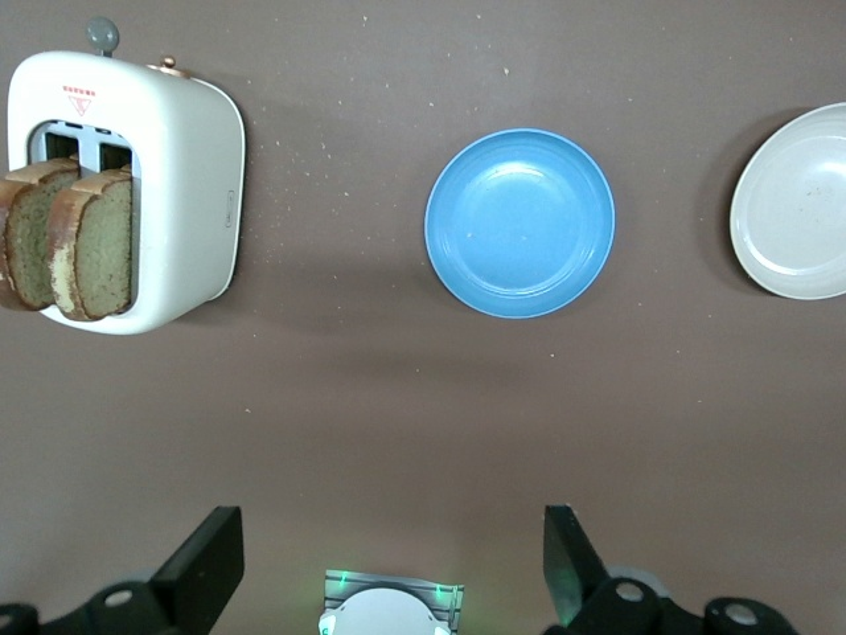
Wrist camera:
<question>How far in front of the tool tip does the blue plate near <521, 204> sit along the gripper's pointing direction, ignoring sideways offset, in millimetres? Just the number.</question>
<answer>398</answer>
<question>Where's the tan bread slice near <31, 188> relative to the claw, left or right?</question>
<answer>left</answer>
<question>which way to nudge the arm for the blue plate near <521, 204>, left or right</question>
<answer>right</answer>
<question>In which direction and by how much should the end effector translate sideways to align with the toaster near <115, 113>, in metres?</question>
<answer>left by 0.226</answer>
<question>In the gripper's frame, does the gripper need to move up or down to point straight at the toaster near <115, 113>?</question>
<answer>up</answer>
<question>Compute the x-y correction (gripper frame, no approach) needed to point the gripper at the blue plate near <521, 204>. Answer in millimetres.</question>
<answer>right by 110, up by 155</answer>
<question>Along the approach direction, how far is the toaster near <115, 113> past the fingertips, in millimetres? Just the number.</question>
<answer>238</answer>
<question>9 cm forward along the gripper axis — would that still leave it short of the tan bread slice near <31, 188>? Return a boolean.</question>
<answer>true</answer>
